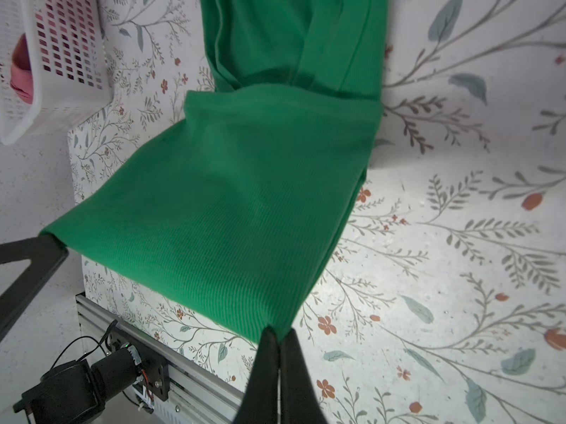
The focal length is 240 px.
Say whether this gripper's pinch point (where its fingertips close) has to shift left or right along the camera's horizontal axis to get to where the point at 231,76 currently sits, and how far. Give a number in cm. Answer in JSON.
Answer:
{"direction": "left", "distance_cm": 5.1}

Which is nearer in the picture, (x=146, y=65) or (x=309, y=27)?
(x=309, y=27)

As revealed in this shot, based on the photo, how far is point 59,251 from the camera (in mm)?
149

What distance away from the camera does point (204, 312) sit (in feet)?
0.347

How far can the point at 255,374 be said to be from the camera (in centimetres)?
7.0

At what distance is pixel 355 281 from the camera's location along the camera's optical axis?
213mm

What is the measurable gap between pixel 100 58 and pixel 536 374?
0.626m

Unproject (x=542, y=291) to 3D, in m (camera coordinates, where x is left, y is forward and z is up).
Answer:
(-0.162, 0.150, -0.046)

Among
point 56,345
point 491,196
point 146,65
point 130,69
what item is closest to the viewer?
point 491,196

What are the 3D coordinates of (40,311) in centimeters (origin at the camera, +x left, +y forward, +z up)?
(58.8, 57.2, -22.6)

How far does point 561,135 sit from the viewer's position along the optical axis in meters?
0.137

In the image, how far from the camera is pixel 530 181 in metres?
0.147

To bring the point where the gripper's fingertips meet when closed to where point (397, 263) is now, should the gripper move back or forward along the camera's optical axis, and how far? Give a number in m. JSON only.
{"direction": "forward", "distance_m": 0.098}

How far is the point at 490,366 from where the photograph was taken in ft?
0.555

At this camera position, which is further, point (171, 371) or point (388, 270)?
point (171, 371)

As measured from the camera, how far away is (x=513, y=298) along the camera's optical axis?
158mm

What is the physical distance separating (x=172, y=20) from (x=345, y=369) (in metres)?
0.433

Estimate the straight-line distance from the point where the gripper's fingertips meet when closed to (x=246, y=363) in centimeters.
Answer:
24.7

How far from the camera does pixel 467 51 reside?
6.07 inches

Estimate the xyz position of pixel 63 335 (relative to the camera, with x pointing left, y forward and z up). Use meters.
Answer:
(0.571, 0.615, -0.299)

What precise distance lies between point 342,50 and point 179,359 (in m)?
0.450

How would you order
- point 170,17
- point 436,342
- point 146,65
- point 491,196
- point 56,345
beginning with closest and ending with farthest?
point 491,196 < point 436,342 < point 170,17 < point 146,65 < point 56,345

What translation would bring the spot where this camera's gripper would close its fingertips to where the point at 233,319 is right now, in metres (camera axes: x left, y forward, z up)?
(0.018, 0.002, 0.007)

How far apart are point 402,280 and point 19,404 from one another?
49.5cm

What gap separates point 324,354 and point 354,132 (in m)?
0.198
